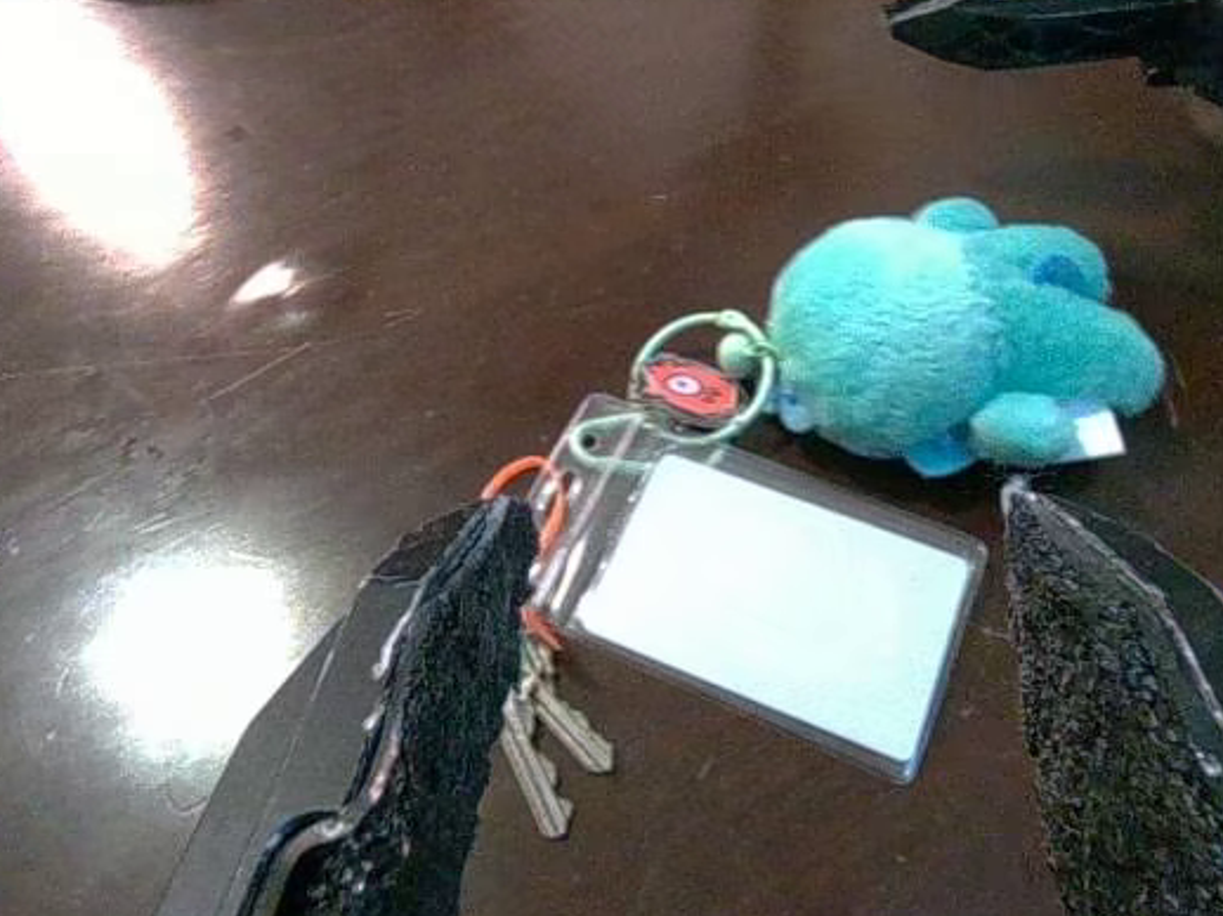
Question: is the turquoise plush toy at (962, 334) thinner than 6 inches across
(yes/no)
Answer: yes

